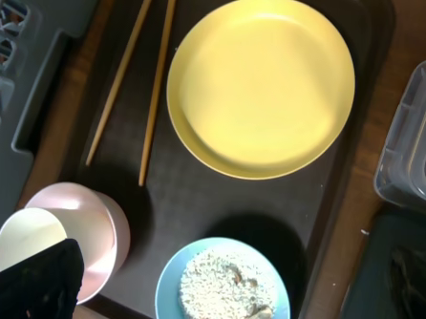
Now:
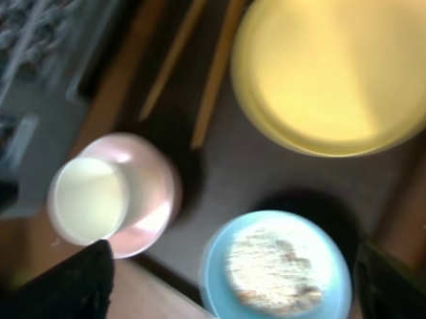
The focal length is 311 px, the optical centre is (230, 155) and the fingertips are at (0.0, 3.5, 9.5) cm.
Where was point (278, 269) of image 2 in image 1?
[227, 293]
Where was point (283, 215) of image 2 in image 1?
[226, 241]
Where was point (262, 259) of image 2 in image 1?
[211, 286]
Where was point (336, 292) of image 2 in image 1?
[282, 307]
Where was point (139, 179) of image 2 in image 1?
[87, 223]
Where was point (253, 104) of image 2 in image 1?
[189, 139]
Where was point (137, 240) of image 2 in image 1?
[90, 284]
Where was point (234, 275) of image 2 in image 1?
[187, 306]
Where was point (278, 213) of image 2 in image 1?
[222, 239]
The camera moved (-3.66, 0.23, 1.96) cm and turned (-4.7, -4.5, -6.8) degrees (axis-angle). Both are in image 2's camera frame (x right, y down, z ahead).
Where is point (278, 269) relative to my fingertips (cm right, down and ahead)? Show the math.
Same point in image 1: (227, 293)
Lens distortion: small
With the camera's turn undone = (227, 293) rotated by (4.7, 4.5, 6.8) degrees = (237, 264)
Disparity in x = 237 - 278 = -41 px
Pixels from centre = 237 - 230 = 7 px
Depth = (focal length * move right - pixels from centre * move ahead) / disparity = (311 * (-3.66) - 7 * 1.96) / (-41) = (-1138.26 - 13.72) / (-41) = -1151.98 / (-41) = 28.1 cm
Right of the camera: about 4.4 cm
Down from the camera: about 10.4 cm
From the fingertips = (right, down, depth) - fingertips = (4.4, 10.4, 28.1) - (0.0, 3.5, 9.5) = (4.4, 6.9, 18.6) cm
Would closing now pinch that exact spot? no
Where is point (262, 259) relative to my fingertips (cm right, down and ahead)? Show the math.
Same point in image 1: (211, 286)
Lens distortion: small
With the camera's turn undone = (211, 286) rotated by (4.7, 4.5, 6.8) degrees = (222, 255)
Disparity in x = 222 - 262 = -40 px
Pixels from centre = 222 - 230 = -8 px
Depth = (focal length * move right - pixels from centre * move ahead) / disparity = (311 * (-3.66) - (-8) * 1.96) / (-40) = (-1138.26 - (-15.68)) / (-40) = -1122.58 / (-40) = 28.1 cm
Right of the camera = (x - centre x) * depth / focal length = (262 - 230) * 28.1 / 311 = 2.9 cm
Down from the camera = (y - centre y) * depth / focal length = (259 - 155) * 28.1 / 311 = 9.4 cm
From the fingertips = (right, down, depth) - fingertips = (2.9, 9.4, 28.1) - (0.0, 3.5, 9.5) = (2.9, 5.9, 18.6) cm
Would closing now pinch that exact spot? no
